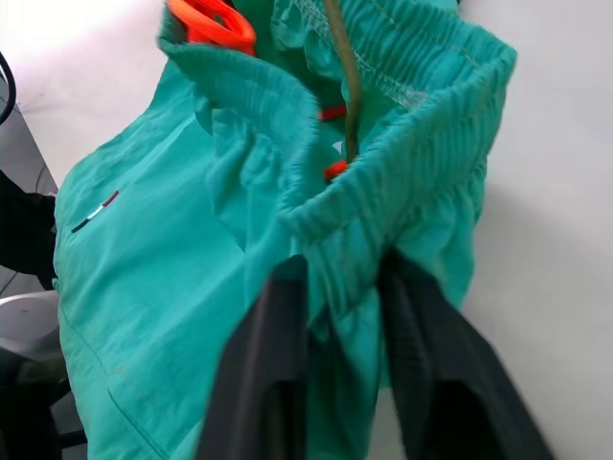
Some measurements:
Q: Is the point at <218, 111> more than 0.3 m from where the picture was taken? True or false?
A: False.
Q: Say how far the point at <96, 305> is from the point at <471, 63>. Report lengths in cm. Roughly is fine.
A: 18 cm.
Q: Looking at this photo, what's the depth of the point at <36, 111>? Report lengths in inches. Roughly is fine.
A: 12 in.
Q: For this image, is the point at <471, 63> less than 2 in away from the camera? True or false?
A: False.
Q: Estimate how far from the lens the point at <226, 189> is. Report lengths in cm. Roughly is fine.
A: 15 cm.
